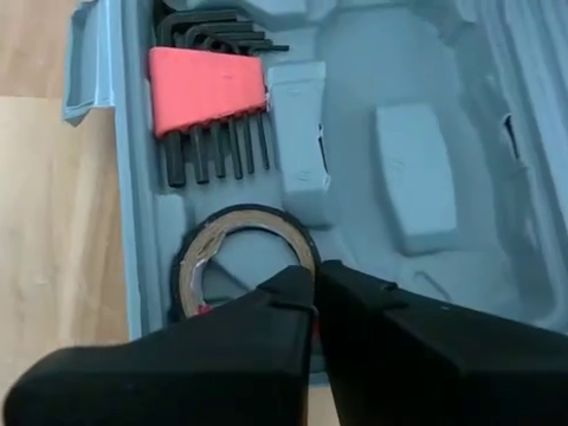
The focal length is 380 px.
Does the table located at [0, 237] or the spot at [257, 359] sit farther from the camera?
the table located at [0, 237]

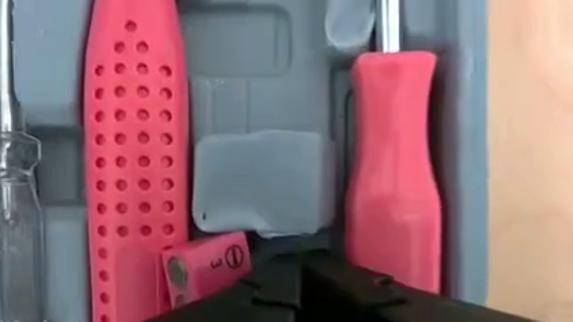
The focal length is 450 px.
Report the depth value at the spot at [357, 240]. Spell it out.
eleven centimetres

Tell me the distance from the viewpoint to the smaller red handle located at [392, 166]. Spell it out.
eleven centimetres

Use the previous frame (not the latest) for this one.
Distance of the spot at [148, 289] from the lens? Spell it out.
ten centimetres

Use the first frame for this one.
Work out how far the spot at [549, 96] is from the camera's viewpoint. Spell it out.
twelve centimetres

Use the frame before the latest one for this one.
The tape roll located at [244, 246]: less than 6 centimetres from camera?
no

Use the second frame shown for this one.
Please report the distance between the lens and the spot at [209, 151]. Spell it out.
eleven centimetres

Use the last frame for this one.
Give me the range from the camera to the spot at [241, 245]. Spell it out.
eleven centimetres

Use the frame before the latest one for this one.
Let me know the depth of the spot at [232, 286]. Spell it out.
eleven centimetres

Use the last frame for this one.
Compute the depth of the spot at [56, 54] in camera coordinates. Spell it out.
ten centimetres

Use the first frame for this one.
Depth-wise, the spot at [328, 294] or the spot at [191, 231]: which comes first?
the spot at [328, 294]

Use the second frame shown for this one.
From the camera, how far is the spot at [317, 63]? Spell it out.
twelve centimetres

